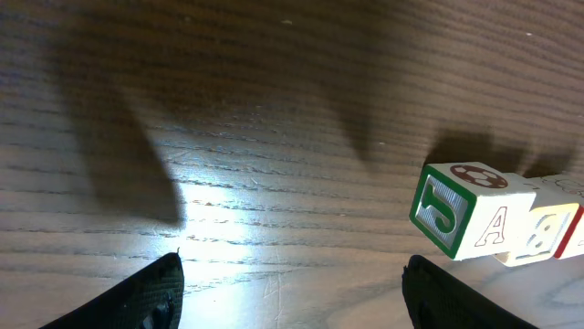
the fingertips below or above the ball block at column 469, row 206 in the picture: below
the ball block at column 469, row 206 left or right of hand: right
